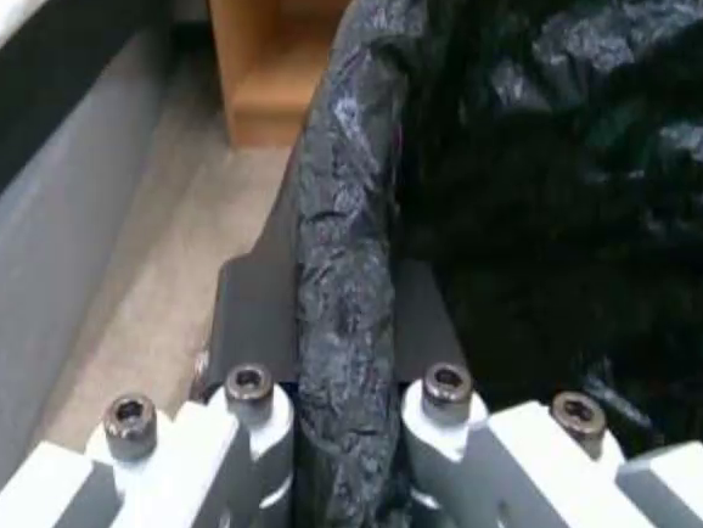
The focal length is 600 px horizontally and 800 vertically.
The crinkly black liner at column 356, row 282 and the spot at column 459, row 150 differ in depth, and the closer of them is the crinkly black liner at column 356, row 282.
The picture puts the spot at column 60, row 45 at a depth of 643 mm.
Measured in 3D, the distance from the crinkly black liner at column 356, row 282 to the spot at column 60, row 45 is 663 mm.
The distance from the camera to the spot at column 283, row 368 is 103 mm.
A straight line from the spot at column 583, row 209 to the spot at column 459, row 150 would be 45 mm long.
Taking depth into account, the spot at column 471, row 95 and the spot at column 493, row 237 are 39 mm apart.
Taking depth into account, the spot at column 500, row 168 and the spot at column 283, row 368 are 97 mm apart.
